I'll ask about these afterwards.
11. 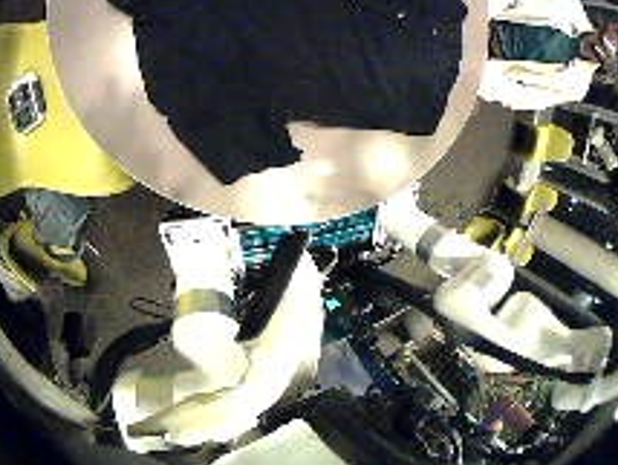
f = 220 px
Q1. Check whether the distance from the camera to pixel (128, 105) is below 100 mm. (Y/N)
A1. N

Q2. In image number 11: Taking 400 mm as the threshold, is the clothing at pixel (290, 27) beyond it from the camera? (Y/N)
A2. N

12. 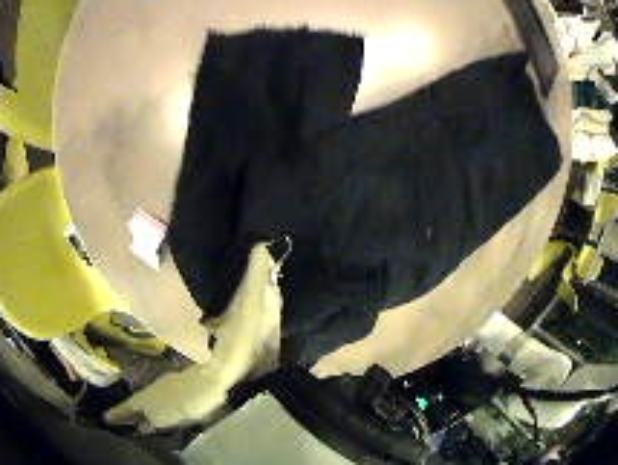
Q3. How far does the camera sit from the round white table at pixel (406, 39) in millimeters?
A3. Estimated at 142 mm.

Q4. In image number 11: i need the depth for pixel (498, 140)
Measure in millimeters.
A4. Close to 1730 mm.

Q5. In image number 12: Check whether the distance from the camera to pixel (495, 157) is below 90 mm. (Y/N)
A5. N

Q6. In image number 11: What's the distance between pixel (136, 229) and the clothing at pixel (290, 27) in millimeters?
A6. Around 1293 mm, point to point.

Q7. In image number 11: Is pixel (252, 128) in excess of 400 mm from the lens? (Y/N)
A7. N

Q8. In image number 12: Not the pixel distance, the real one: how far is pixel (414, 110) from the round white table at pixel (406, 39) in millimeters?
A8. I'd say 77 mm.

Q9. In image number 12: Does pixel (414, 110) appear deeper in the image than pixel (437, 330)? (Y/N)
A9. N

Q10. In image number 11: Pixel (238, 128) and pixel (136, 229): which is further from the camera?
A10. Looks like pixel (136, 229).

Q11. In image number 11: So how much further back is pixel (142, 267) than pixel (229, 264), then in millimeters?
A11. Just about 776 mm.

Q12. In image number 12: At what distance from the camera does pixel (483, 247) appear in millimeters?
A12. Maybe 287 mm.

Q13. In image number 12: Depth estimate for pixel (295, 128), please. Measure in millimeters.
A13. Close to 158 mm.

